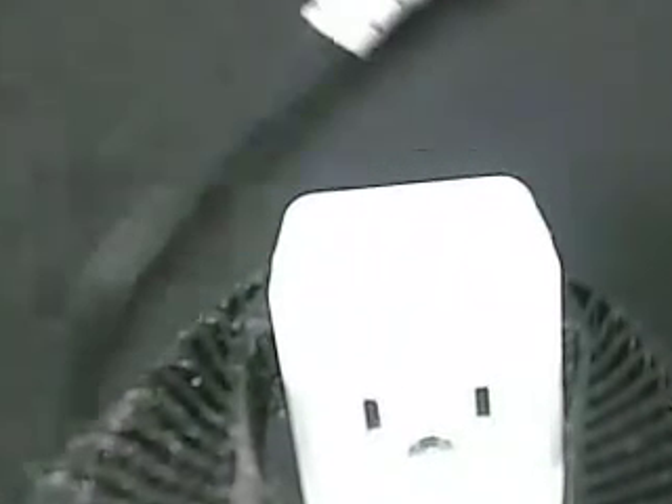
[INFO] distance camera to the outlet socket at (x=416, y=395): 114mm
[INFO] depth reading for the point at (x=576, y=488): 94mm
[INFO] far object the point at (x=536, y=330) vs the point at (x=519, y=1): The point at (x=519, y=1)
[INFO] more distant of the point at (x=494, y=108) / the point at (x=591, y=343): The point at (x=494, y=108)
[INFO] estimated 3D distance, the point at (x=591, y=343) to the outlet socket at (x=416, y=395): 22mm
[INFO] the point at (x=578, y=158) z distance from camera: 217mm
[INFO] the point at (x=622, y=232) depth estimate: 218mm
